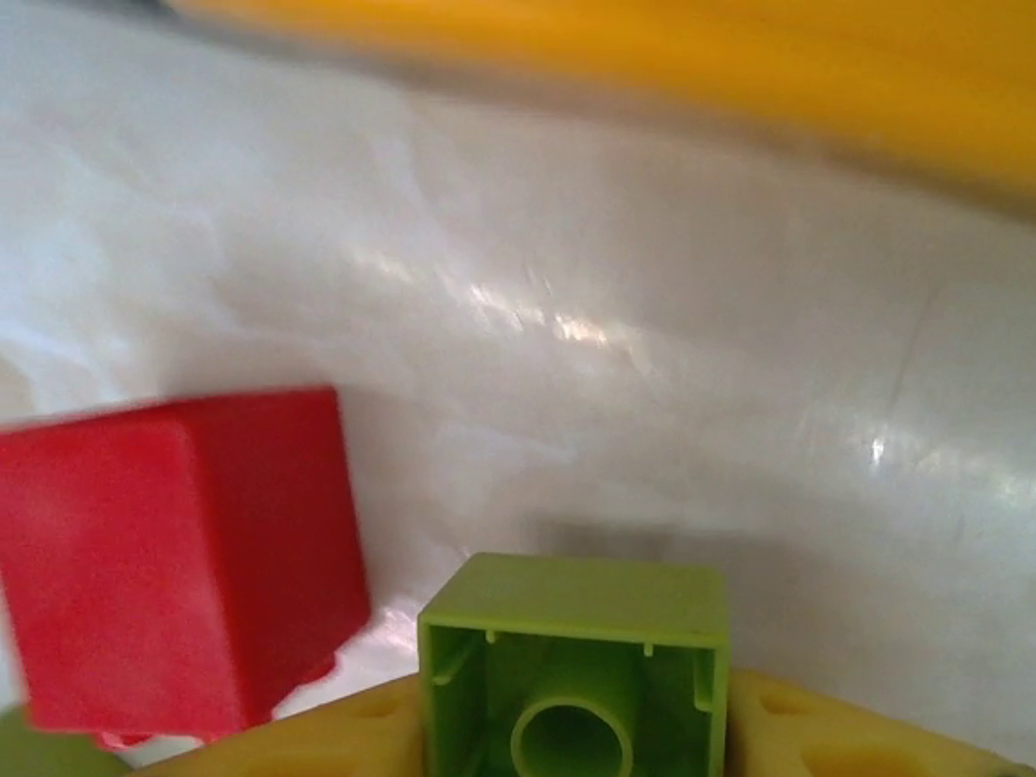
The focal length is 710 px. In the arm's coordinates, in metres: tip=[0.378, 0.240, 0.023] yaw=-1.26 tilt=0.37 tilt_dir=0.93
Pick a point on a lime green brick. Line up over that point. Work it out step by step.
Lime green brick: at (576, 675)
Going straight down, the gripper lands at: (578, 706)
Error right in the image ≈ 0.002 m
Error up in the image ≈ 0.011 m
Image right, in the arm's axes = (cos(yaw), sin(yaw)) = (cos(-1.26), sin(-1.26)) = (0.306, -0.952)
Image up, in the arm's axes = (-sin(yaw), cos(yaw)) = (0.952, 0.306)
Move = error right × image right + error up × image up = 0.002 × (0.306, -0.952) + 0.011 × (0.952, 0.306) = (0.011, 0.001) m
New position = tip + move = (0.378, 0.240) + (0.011, 0.001) = (0.389, 0.241) m
Length of the move = √(0.011² + 0.001²) = 0.011 m
Lined up before moving (within 0.02 m)? 0.011 < 0.02, so yes
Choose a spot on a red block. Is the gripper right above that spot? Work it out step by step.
Red block: at (180, 553)
Going straight down, the gripper lands at: (578, 706)
Error right in the image ≈ -0.041 m
Error up in the image ≈ 0.025 m
Image right, in the arm's axes = (cos(yaw), sin(yaw)) = (cos(-1.26), sin(-1.26)) = (0.306, -0.952)
Image up, in the arm's axes = (-sin(yaw), cos(yaw)) = (0.952, 0.306)
Move = error right × image right + error up × image up = -0.041 × (0.306, -0.952) + 0.025 × (0.952, 0.306) = (0.011, 0.047) m
New position = tip + move = (0.378, 0.240) + (0.011, 0.047) = (0.389, 0.287) m
Length of the move = √(0.011² + 0.047²) = 0.048 m
Lined up (within 0.02 m)? 0.048 ≥ 0.02, so no
